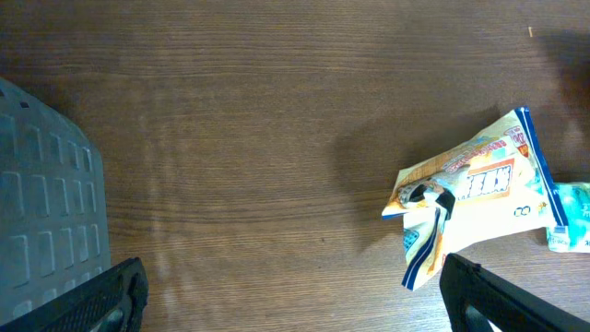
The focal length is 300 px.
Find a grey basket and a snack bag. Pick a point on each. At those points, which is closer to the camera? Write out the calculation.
Grey basket: at (53, 234), depth ~ 21.3 cm
Snack bag: at (477, 196), depth ~ 29.9 cm
Compare the depths: 21.3 < 29.9
Closer: grey basket
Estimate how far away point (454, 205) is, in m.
0.255
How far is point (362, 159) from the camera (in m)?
0.338
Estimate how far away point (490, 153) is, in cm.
28.5
